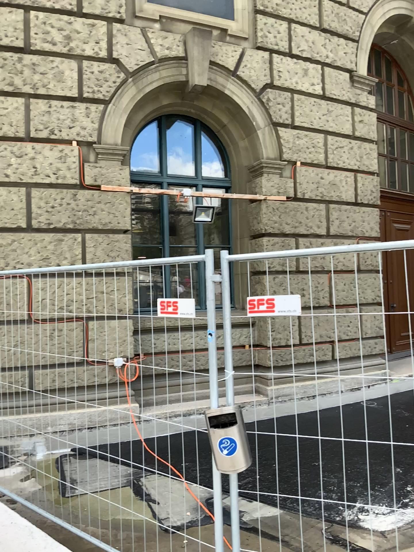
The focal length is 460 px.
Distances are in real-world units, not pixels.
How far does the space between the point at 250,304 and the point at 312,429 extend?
2.23ft

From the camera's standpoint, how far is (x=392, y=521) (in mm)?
2918

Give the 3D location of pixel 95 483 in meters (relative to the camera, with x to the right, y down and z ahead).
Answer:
(-1.02, 1.89, 4.17)

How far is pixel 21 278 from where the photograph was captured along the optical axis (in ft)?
11.4

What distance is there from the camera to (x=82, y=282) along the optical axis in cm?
323

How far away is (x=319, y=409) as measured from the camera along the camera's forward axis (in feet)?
7.22

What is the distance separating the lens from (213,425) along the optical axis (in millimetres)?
2170

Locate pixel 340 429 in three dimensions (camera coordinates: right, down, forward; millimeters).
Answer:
(629, 733, 2178)

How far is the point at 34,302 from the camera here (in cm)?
344

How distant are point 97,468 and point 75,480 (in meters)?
0.22

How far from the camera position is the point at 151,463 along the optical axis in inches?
169

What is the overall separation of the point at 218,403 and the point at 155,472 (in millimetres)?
2303

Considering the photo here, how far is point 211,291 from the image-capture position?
234cm

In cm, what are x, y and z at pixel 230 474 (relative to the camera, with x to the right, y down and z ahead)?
(11, 97, 224)

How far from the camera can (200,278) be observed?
2377 mm

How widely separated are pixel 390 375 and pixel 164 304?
3.95ft
